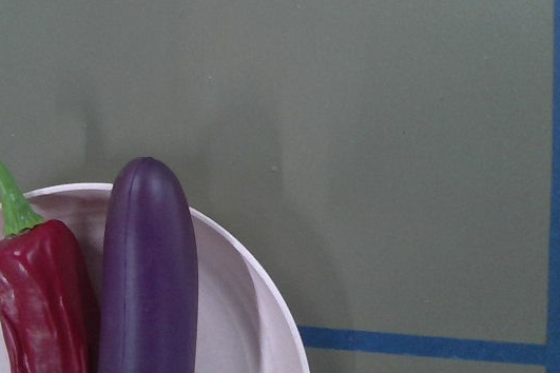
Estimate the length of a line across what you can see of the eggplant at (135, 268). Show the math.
Physical size ≈ 3.9 cm
Edge pixels: (102, 267), (197, 271)
Apparent size = √((197 − 102)² + (271 − 267)²) = 95 px
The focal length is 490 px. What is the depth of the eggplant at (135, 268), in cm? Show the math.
Depth = focal length × physical size ÷ apparent size = 490 × 3.9 ÷ 95 = 20.1 cm
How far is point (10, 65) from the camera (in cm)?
26.0
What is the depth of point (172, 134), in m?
0.254
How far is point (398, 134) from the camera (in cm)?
25.0
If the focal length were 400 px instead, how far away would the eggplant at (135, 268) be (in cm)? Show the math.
Depth = focal length × physical size ÷ apparent size = 400 × 3.9 ÷ 95 = 16.4 cm
